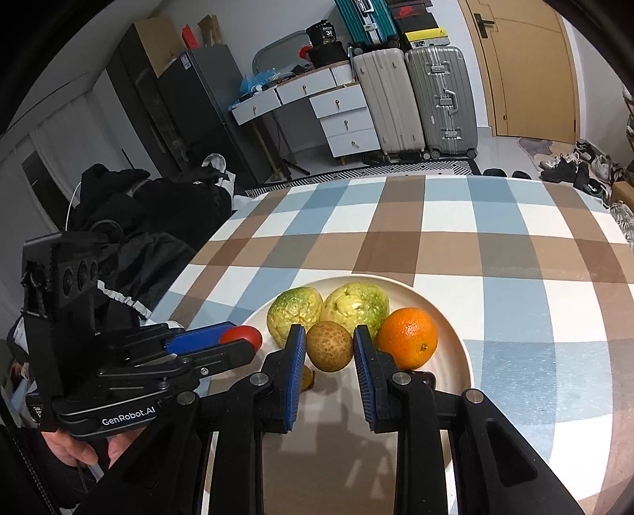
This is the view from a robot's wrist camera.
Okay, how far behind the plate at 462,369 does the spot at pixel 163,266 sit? I'd say 38.1cm.
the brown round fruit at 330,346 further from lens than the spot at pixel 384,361 yes
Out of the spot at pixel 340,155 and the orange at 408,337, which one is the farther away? The spot at pixel 340,155, it's more distant.
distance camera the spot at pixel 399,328 I'd estimate 14.2cm.
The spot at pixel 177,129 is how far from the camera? Depth: 172.8cm.
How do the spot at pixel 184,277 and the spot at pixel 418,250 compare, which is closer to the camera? The spot at pixel 418,250 is the nearer one.
